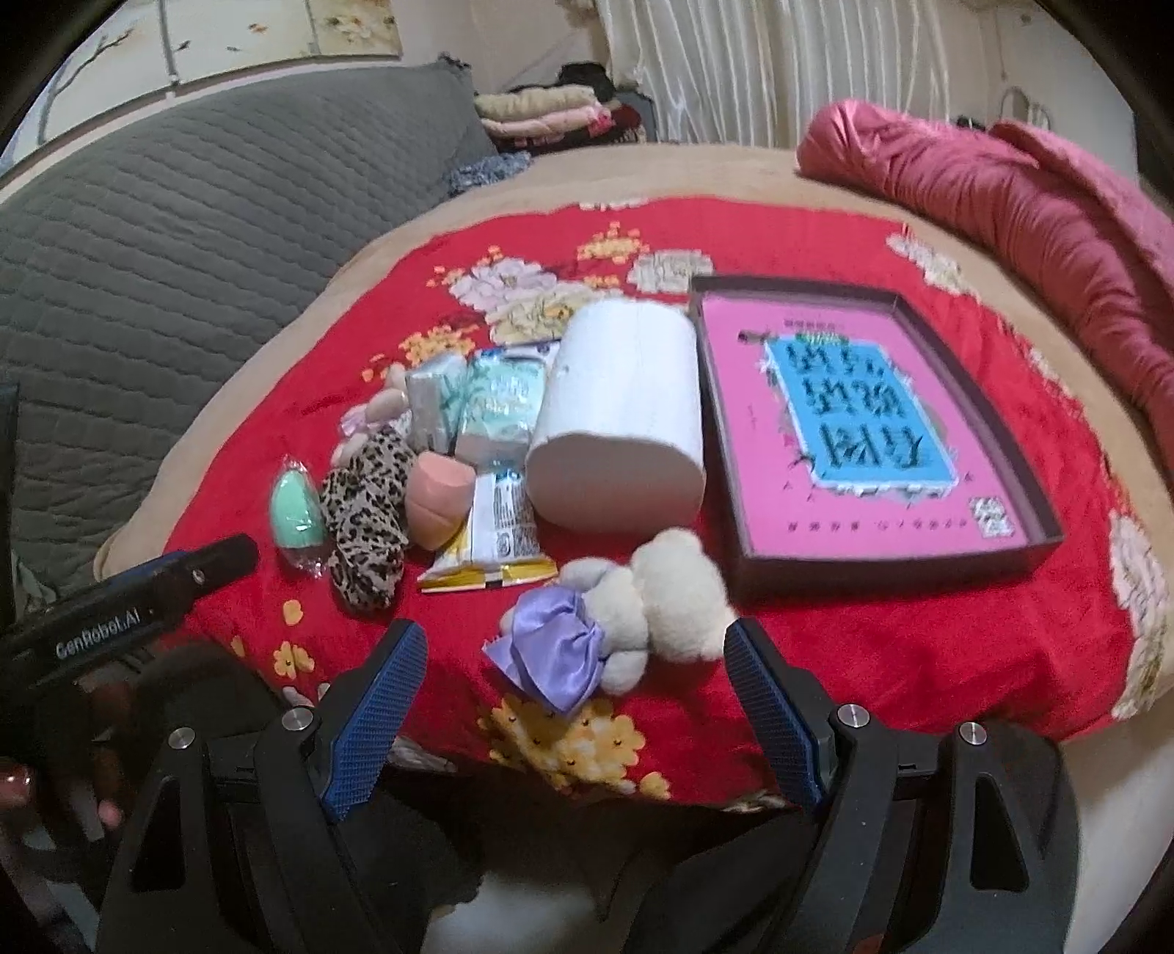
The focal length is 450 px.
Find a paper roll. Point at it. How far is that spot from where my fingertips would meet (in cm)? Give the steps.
Where the fingertips would meet: at (583, 626), depth ≈ 12.9 cm
Paper roll: at (613, 461), depth ≈ 20.9 cm
Ahead = object depth - fingertip depth = 20.9 - 12.9 = 8.0 cm
Right of the fingertips ≈ 1.5 cm
Down from the fingertips ≈ -5.5 cm
Straight-line distance = sqrt(ahead^2 + right^2 + down^2) = sqrt(8.0^2 + 1.5^2 + (-5.5)^2) = 9.8 cm
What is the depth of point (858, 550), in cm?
20.8
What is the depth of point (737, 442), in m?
0.271
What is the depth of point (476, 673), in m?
0.204
